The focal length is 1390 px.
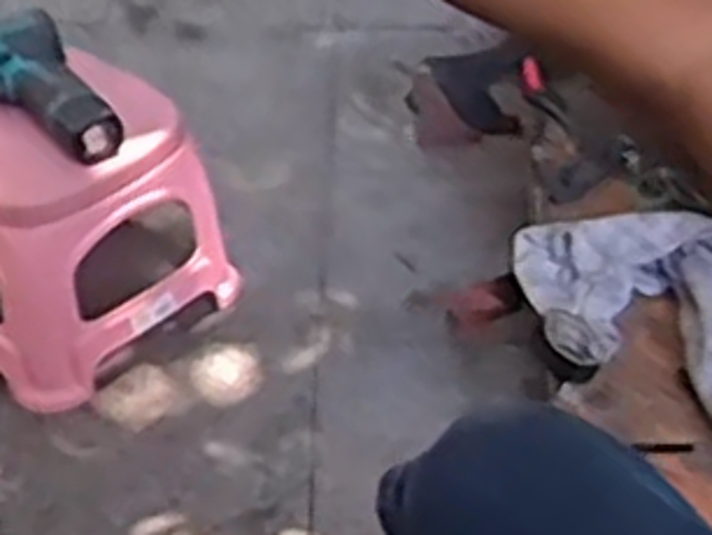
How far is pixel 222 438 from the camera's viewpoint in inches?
49.72

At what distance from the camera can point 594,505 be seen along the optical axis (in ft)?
2.069

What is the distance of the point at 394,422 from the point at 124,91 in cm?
38.9

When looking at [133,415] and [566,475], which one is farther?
[133,415]

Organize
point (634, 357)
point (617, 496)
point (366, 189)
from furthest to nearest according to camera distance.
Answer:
point (366, 189) > point (634, 357) > point (617, 496)

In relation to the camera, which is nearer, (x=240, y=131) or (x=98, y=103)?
(x=98, y=103)

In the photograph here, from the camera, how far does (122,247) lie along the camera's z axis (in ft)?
4.698

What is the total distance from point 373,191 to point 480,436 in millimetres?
911

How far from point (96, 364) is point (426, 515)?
685mm

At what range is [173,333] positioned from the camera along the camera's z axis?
137.2cm

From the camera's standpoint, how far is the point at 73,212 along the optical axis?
1.242m

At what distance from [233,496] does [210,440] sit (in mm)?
65

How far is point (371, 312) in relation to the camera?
1.380 m

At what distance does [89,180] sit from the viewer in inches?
48.70

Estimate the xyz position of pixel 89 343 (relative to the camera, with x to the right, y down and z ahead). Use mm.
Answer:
(-239, 68, 1277)

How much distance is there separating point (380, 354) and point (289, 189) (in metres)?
0.250

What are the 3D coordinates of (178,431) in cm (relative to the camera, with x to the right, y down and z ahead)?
(-15.9, 14.8, 126.8)

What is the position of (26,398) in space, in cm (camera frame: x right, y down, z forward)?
(-29.6, 11.9, 128.4)

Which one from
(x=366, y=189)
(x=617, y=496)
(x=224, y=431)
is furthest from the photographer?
(x=366, y=189)

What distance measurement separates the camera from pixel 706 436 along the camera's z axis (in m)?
1.075

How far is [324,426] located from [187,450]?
0.414 ft

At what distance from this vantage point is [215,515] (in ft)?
3.952

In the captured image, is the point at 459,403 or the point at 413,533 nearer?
the point at 413,533
